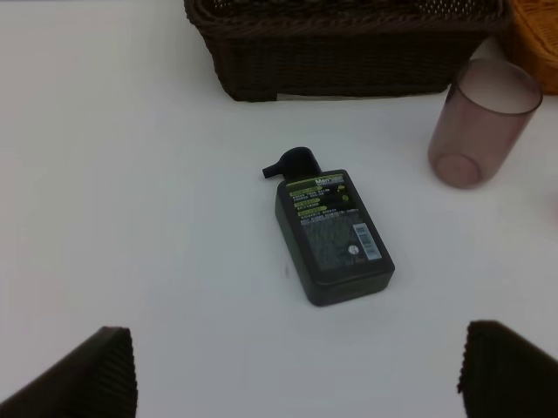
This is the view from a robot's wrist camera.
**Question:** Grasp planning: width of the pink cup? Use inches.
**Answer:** ~2.6 inches

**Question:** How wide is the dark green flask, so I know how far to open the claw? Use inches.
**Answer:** ~2.6 inches

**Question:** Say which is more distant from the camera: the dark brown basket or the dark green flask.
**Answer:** the dark brown basket

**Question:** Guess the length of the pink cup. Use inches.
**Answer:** ~4.4 inches

